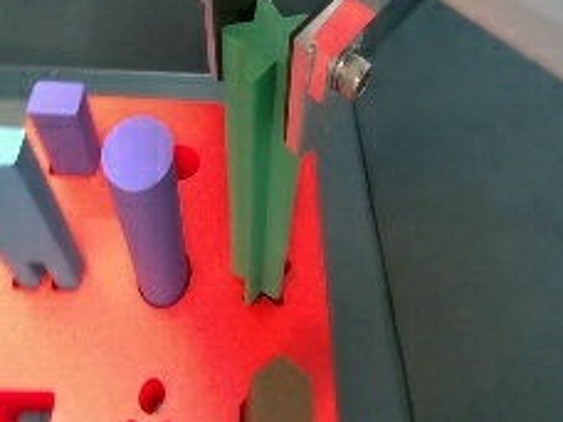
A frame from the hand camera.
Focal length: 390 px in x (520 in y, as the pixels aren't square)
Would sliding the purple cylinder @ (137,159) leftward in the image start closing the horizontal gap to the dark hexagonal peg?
no
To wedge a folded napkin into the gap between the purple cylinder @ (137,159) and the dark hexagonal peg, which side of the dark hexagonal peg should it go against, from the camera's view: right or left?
left
